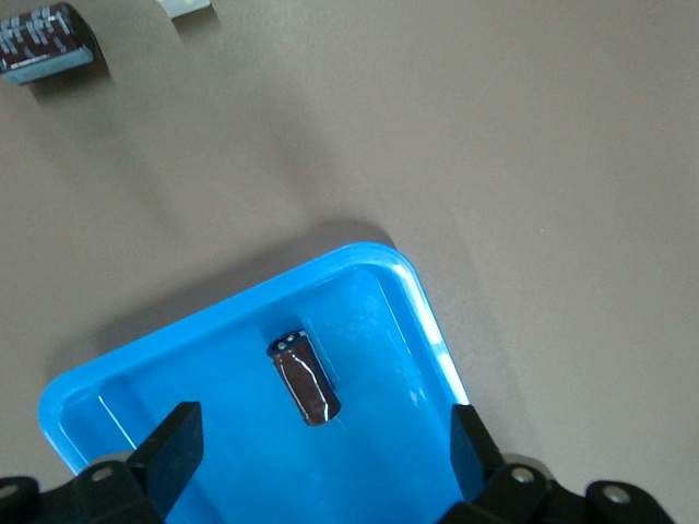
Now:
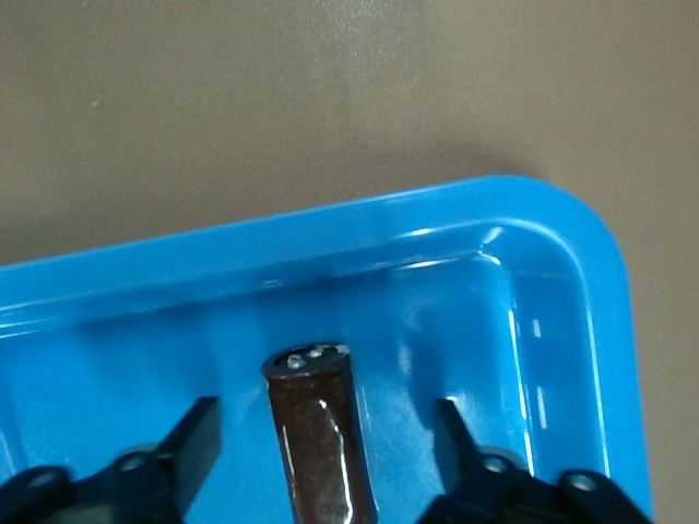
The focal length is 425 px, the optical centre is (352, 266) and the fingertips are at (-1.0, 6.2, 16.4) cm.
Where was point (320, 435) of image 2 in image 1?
[302, 375]
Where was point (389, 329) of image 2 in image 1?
[324, 314]
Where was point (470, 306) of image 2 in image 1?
[359, 292]
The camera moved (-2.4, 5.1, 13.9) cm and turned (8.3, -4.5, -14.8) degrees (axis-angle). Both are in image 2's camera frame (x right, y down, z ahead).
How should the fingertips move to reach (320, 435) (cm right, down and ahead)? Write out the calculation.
Same point in image 1: (302, 375)
Lens distortion: small
Without the rotation = (302, 375) rotated by (-8.3, 4.5, 14.8) degrees = (299, 429)
Shift in x = 299 - 320 = -21 px
Pixels from centre = 299 - 352 = -53 px
Depth = (focal length * move right - pixels from centre * move ahead) / shift = (425 * (-2.4) - (-53) * 13.9) / (-21) = (-1020 - (-736.7)) / (-21) = -283.3 / (-21) = 13.5 cm
Right of the camera = (x - centre x) * depth / focal length = (320 - 352) * 13.5 / 425 = -1.0 cm
Down from the camera = (y - centre y) * depth / focal length = (435 - 266) * 13.5 / 425 = 5.4 cm
From the fingertips = (right, down, depth) - fingertips = (-1.0, 5.4, 13.5) - (-1.0, 6.2, 16.4) = (0.0, -0.8, -2.9) cm
If I closed now, would that point be between the fingertips? maybe
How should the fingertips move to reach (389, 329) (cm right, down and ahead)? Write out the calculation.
Same point in image 1: (324, 314)
Lens distortion: small
Without the rotation = (324, 314) rotated by (-8.3, 4.5, 14.8) degrees = (337, 372)
Shift in x = 337 - 389 = -52 px
Pixels from centre = 337 - 352 = -15 px
Depth = (focal length * move right - pixels from centre * move ahead) / shift = (425 * (-2.4) - (-15) * 13.9) / (-52) = (-1020 - (-208.5)) / (-52) = -811.5 / (-52) = 15.6 cm
Right of the camera = (x - centre x) * depth / focal length = (389 - 352) * 15.6 / 425 = 1.4 cm
Down from the camera = (y - centre y) * depth / focal length = (329 - 266) * 15.6 / 425 = 2.3 cm
From the fingertips = (right, down, depth) - fingertips = (1.4, 2.3, 15.6) - (-1.0, 6.2, 16.4) = (2.4, -3.9, -0.8) cm
If I closed now, would that point be between the fingertips? no
